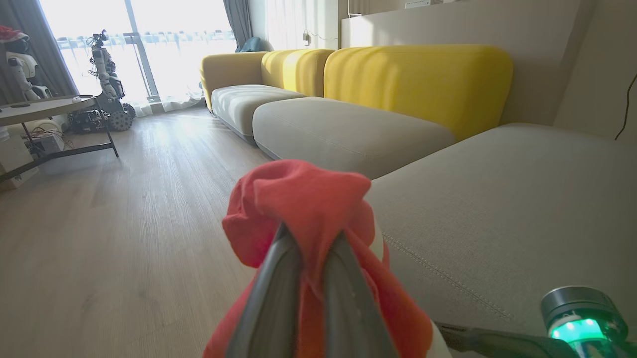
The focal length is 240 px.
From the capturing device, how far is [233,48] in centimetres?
350.2

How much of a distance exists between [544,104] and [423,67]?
57.1cm

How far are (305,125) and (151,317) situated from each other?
93.4cm

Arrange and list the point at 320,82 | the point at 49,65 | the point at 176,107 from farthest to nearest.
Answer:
the point at 176,107 → the point at 49,65 → the point at 320,82

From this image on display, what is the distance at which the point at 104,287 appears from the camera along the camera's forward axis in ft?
2.651

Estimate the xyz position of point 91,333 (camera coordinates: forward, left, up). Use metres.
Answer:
(0.664, 0.651, -0.470)

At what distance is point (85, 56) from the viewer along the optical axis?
2647mm

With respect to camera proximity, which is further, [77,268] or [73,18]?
[73,18]

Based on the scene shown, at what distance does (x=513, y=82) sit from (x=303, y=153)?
108.0 cm

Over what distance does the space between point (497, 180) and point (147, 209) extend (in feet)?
4.805

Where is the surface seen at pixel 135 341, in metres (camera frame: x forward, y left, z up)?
(0.645, 0.499, -0.471)

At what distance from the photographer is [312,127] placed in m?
1.147

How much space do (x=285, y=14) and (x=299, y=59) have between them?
40.04 inches

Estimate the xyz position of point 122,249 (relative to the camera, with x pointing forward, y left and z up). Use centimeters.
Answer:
(97.1, 79.0, -31.8)

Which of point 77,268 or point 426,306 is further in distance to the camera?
point 77,268

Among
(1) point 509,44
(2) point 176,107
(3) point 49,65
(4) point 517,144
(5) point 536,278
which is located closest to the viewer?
(5) point 536,278

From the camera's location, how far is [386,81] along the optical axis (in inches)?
53.38

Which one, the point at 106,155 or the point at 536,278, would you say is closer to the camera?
the point at 536,278

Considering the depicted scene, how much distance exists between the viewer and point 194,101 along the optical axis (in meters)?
3.462

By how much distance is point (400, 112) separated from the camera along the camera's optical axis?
130.9 centimetres

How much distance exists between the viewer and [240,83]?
2.721m

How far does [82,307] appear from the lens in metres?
0.741

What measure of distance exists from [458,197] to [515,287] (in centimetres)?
22.0
